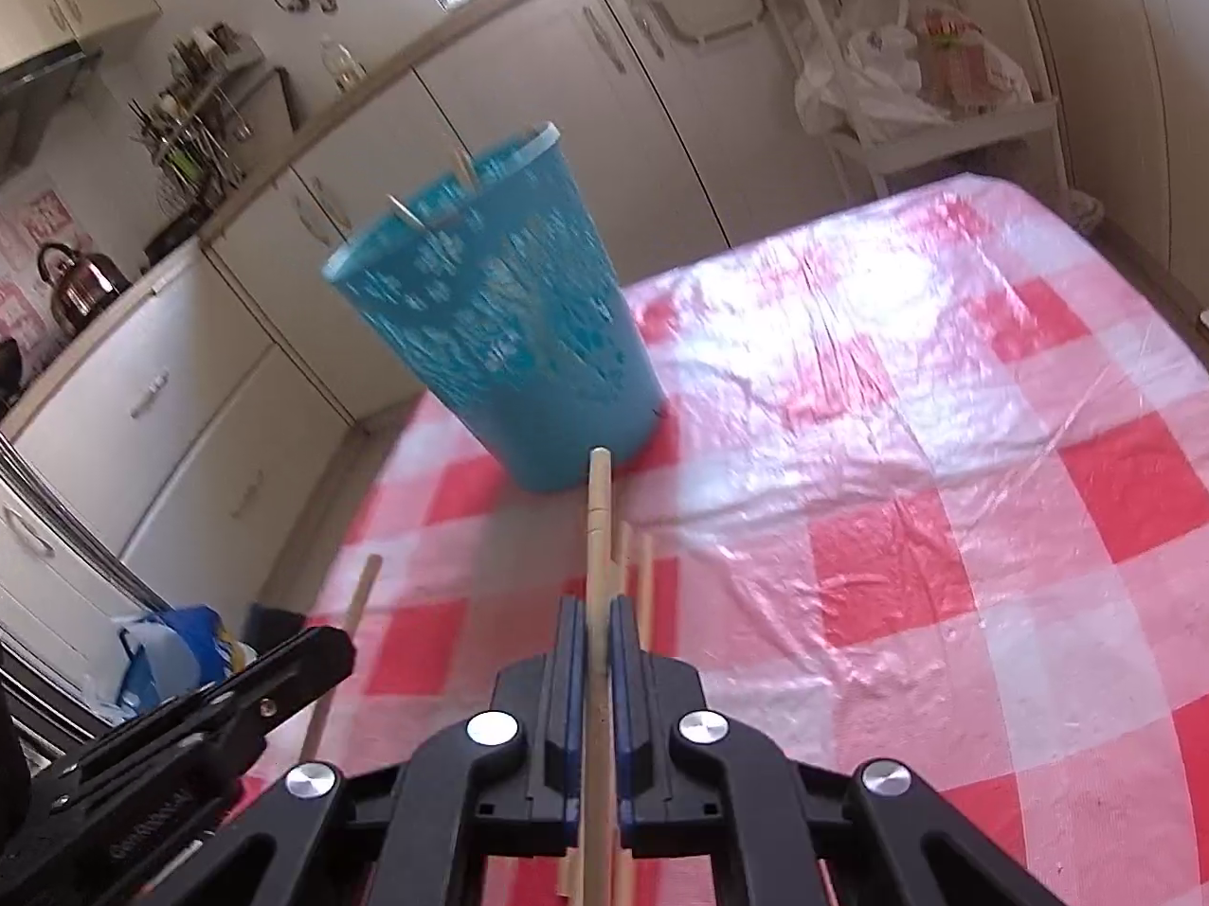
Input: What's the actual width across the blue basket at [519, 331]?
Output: 10.5 cm
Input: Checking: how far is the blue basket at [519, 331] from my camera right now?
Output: 23.5 cm
